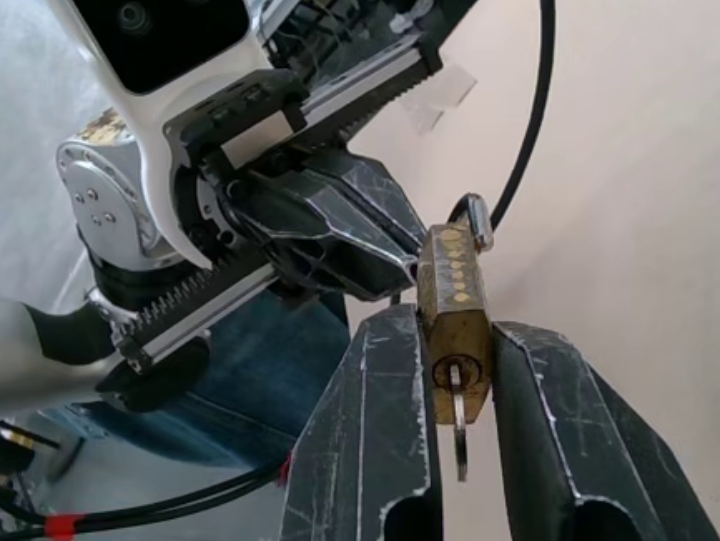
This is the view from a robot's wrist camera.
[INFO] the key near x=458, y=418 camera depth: 10 cm
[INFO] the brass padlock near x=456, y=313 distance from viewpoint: 9 cm
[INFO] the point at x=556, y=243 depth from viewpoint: 32 cm
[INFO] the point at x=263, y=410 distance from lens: 62 cm
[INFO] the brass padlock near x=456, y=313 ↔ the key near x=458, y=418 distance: 2 cm
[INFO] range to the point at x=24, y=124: 51 cm
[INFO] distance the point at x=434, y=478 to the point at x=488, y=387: 4 cm
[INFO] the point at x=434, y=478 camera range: 6 cm
